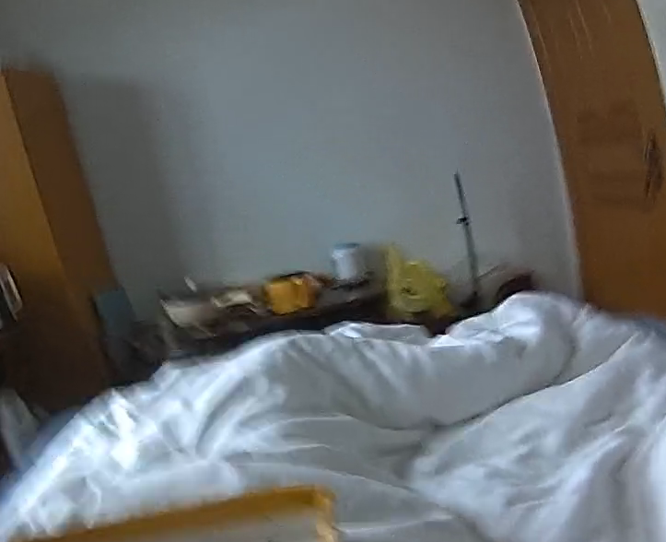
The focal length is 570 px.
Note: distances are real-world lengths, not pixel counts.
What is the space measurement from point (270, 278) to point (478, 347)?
1608 mm

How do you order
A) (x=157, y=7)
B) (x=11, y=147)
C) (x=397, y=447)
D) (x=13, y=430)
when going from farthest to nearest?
(x=157, y=7) → (x=11, y=147) → (x=13, y=430) → (x=397, y=447)

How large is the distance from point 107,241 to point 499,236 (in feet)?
6.464

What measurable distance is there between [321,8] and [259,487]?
8.494 ft

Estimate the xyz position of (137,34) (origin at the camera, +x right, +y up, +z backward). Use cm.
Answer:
(-90.5, 124.2, -259.1)

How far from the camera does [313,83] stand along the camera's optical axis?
8.715ft

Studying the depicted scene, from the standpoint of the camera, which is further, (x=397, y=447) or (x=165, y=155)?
(x=165, y=155)

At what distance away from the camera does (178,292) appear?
2374 millimetres

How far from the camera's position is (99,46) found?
258.8 cm

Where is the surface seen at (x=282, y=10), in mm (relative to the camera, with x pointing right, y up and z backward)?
(-186, 1296, -2596)

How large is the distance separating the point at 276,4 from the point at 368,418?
2361mm

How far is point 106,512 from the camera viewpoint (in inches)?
17.82

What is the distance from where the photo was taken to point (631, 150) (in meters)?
2.041

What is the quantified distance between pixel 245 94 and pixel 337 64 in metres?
0.467

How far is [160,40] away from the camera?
8.529 feet

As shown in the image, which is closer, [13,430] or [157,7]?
[13,430]

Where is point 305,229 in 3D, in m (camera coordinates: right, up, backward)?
(-0.130, 0.203, -2.758)

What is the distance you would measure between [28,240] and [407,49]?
196.5 cm

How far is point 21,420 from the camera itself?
5.877ft

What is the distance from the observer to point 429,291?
7.434 ft

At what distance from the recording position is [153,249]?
2.764 metres

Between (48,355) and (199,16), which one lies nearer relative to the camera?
(48,355)

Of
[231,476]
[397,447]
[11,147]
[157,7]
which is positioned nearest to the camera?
[231,476]
